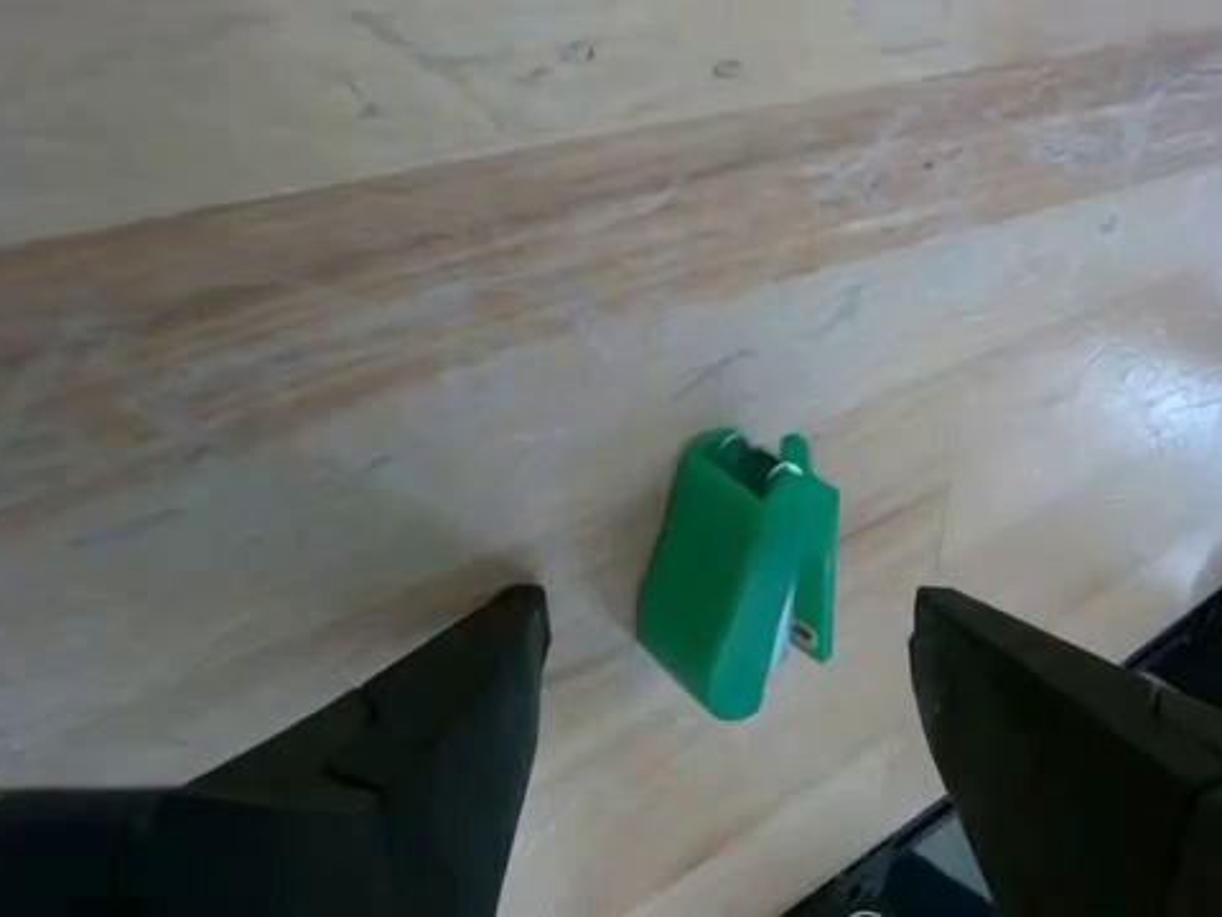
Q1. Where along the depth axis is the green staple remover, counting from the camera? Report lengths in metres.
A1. 0.106 m.

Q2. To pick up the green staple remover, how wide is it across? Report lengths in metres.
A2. 0.026 m.

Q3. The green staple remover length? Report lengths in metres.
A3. 0.039 m.

